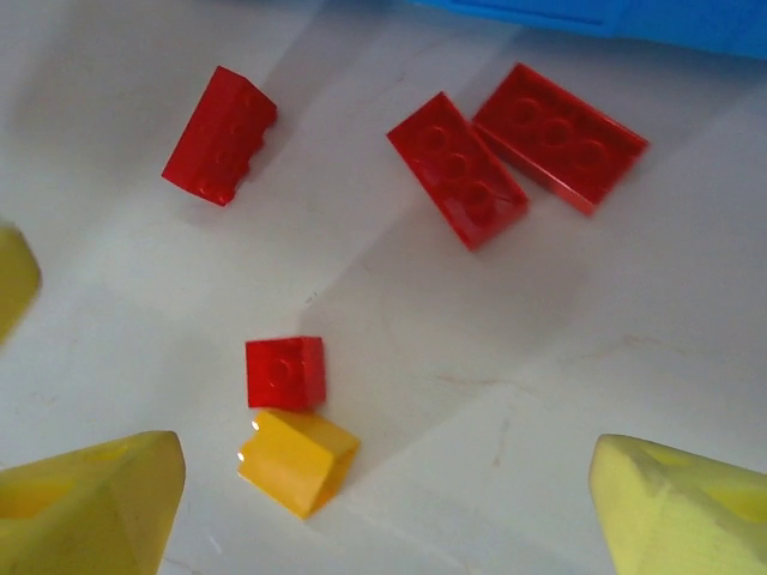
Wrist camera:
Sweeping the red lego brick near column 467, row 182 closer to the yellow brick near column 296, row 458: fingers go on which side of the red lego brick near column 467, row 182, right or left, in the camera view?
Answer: right
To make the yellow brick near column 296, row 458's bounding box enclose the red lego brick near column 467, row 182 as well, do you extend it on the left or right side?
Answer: right
